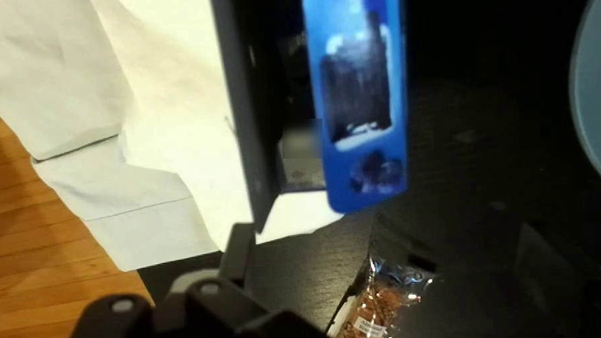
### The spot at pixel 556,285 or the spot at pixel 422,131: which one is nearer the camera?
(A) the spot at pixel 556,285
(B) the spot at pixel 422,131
A

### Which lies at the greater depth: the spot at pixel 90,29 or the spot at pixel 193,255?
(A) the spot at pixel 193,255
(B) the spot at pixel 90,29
A

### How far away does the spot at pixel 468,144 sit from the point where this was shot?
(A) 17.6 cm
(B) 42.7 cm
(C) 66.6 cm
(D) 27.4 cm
D

